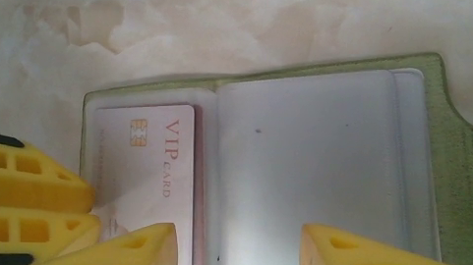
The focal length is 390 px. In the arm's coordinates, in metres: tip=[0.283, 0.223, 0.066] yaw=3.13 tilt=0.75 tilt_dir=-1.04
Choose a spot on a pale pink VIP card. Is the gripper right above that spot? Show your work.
Pale pink VIP card: pixel (144, 161)
Where the gripper would land: (297, 218)
Offset right in the image ≈ -0.065 m
Offset up in the image ≈ 0.020 m
Image right, in the arm's axes = (cos(yaw), sin(yaw)) = (cos(3.13), sin(3.13)) = (-1.000, 0.012)
Image up, in the arm's axes = (-sin(yaw), cos(yaw)) = (-0.012, -1.000)
Move = offset right × image right + offset up × image up = -0.065 × (-1.000, 0.012) + 0.020 × (-0.012, -1.000) = (0.065, -0.021) m
Target = tip + move = (0.283, 0.223) + (0.065, -0.021) = (0.348, 0.202) m
Distance to move = √(0.065² + (-0.021)²) = 0.068 m
Lined up (within 0.02 m)? 0.068 ≥ 0.02, so no
